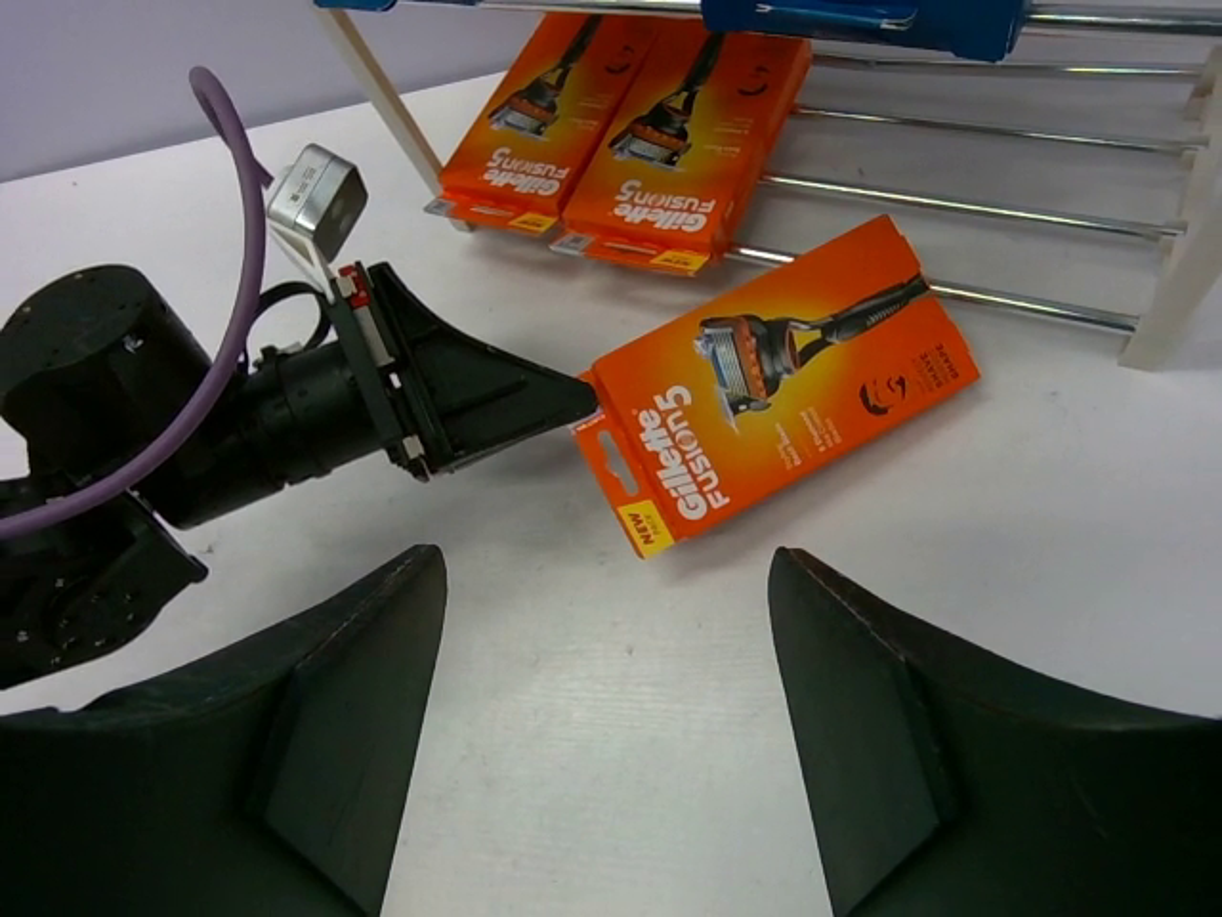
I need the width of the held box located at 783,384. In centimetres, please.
10.0 cm

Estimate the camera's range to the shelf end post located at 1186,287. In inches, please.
12.9 in

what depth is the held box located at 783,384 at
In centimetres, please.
37.7 cm

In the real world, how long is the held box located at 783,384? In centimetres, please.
19.7 cm

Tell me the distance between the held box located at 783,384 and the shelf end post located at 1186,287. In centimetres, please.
17.8 cm

